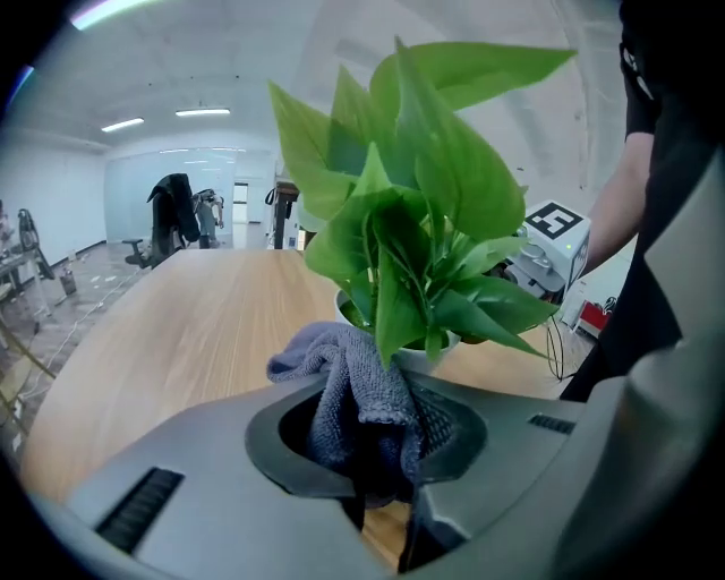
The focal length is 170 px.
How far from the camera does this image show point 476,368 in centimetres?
21.4

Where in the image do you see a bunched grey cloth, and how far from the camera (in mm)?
(340, 369), 87 mm

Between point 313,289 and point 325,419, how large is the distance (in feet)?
1.04

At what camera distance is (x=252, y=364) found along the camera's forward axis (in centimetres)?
16.4

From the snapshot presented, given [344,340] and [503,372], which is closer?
[344,340]

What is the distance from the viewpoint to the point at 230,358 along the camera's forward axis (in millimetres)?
162

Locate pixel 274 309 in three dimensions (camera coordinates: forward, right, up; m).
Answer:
(0.268, -0.145, -0.035)

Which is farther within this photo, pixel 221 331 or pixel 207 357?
pixel 221 331

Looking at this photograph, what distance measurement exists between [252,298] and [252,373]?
0.553 ft

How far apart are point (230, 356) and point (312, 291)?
0.21 metres

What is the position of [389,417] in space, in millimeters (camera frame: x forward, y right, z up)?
(64, 12, -56)

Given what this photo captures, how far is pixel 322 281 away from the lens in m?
0.41

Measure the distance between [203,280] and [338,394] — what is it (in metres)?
0.41

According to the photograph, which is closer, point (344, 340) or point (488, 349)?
point (344, 340)

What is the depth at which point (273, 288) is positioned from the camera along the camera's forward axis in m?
0.33

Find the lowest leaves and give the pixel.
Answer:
(419,250)

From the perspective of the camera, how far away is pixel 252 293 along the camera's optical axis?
11.64 inches

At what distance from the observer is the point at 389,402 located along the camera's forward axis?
7.0 centimetres

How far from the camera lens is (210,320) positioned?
20.4 centimetres
